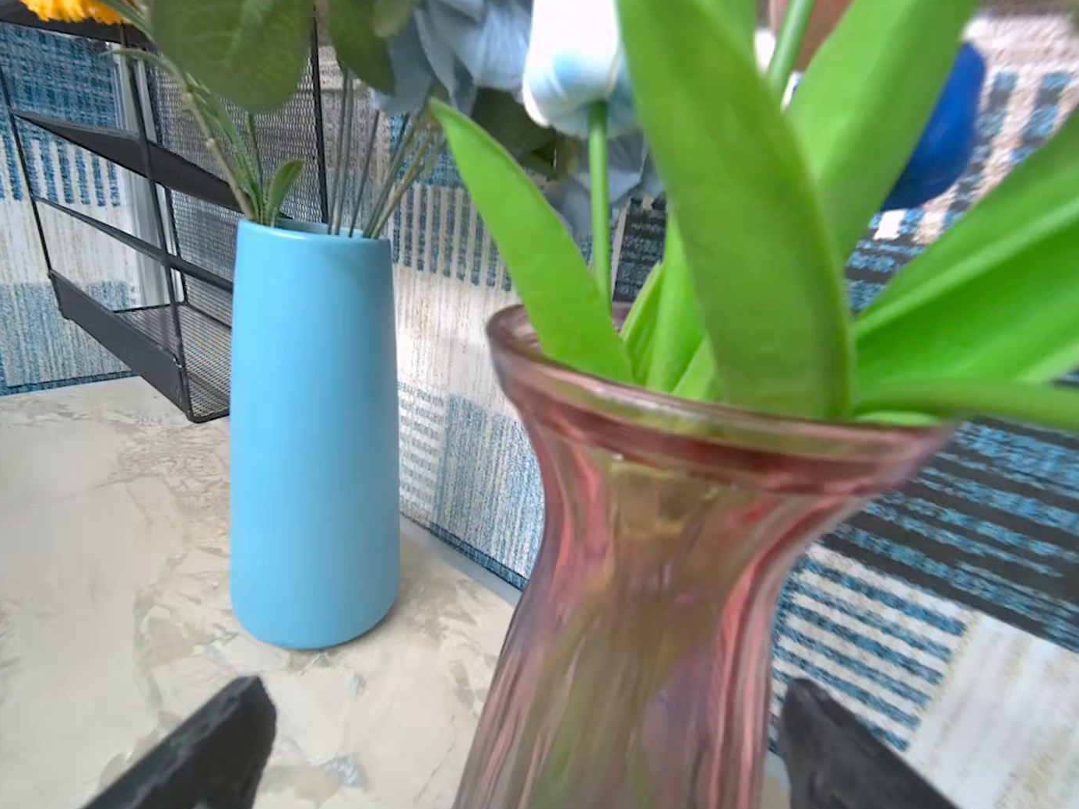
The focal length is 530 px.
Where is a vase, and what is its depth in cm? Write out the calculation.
Position in the image: (315, 494)
Opposite edges: (313, 225), (315, 647)
Apparent size = sqrt((315 - 313)^2 + (647 - 225)^2) = 422 px
Actual size ≈ 21.2 cm
Distance = focal length * actual size / apparent size = 530 * 21.2 / 422 = 26.6 cm
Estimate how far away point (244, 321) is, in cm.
24.9
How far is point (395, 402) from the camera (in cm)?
29.3
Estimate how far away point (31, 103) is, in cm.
55.6
